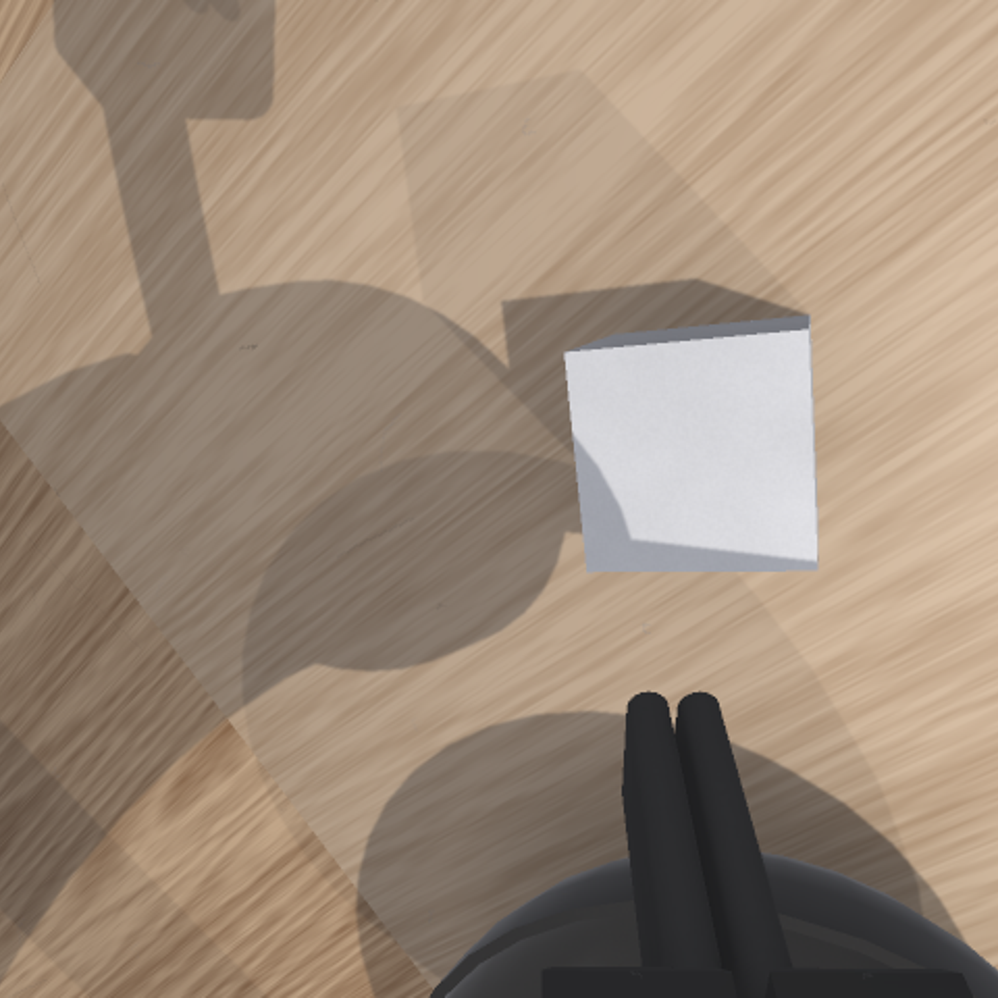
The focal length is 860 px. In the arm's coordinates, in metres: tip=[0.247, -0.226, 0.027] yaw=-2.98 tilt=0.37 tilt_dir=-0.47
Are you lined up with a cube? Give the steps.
Cube: at (697, 448)
Going straight down, the gripper lands at: (738, 516)
Error right in the picture: about -0.006 m
Error up in the picture: about 0.026 m
Picture right, in the arm's axes = (cos(yaw), sin(yaw)) = (cos(-2.98), sin(-2.98)) = (-0.987, -0.161)
Picture up, in the arm's axes = (-sin(yaw), cos(yaw)) = (0.161, -0.987)
Move = error right * picture right + error up * picture up = -0.006 * (-0.987, -0.161) + 0.026 * (0.161, -0.987) = (0.010, -0.025) m
New position = tip + move = (0.247, -0.226) + (0.010, -0.025) = (0.257, -0.251) m
Length of the move = sqrt(0.010^2 + (-0.025)^2) = 0.027 m
Lined up (within 0.02 m)? 0.027 >= 0.02, so no
